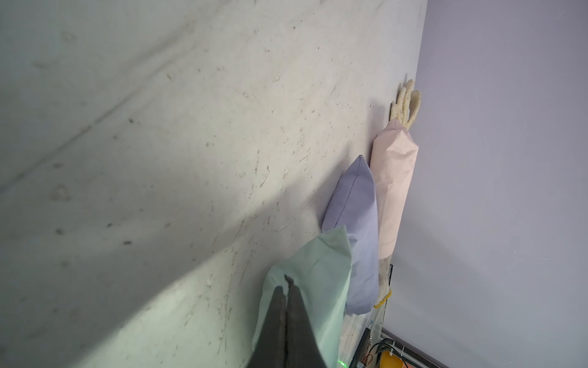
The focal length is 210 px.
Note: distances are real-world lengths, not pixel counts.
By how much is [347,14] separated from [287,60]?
8.4cm

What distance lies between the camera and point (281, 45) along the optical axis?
0.357ft

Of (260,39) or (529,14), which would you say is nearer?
(260,39)

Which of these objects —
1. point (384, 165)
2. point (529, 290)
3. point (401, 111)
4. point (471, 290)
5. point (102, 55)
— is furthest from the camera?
point (471, 290)

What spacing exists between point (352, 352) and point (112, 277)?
1.589ft

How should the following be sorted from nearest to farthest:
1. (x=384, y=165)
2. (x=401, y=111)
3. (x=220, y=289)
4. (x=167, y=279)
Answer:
(x=167, y=279)
(x=220, y=289)
(x=384, y=165)
(x=401, y=111)

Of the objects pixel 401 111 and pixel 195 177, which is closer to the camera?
pixel 195 177

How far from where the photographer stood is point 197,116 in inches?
3.17

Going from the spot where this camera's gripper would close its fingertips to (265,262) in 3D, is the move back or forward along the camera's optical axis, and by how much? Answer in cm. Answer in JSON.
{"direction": "forward", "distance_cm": 3.8}

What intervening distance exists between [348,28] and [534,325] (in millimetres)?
719

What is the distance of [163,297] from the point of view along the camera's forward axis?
0.276ft

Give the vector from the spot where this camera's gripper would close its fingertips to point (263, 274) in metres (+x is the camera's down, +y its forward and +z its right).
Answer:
(0.006, 0.039, -0.017)

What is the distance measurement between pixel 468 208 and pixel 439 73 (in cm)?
28.7

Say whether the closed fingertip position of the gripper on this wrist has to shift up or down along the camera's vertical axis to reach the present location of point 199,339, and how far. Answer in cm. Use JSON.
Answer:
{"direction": "down", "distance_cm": 2.4}

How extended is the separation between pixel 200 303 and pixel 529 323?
0.734m

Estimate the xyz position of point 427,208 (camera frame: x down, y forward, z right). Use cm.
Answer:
(6.5, 52.2, 35.0)

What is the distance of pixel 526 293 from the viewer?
0.453 metres

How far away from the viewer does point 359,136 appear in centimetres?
22.4

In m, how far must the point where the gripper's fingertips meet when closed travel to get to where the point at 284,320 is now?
0.023

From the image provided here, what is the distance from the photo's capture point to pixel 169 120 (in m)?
0.073

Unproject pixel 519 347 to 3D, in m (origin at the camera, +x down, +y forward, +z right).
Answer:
(0.374, 0.495, 0.553)

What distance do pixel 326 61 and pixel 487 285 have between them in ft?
2.131

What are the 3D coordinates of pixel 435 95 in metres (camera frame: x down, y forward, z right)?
(-0.174, 0.446, 0.315)

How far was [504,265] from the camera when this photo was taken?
1.518ft

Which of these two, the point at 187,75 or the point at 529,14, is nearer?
the point at 187,75

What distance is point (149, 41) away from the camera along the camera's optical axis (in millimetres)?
65

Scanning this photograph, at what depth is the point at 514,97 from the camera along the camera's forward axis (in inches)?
14.95
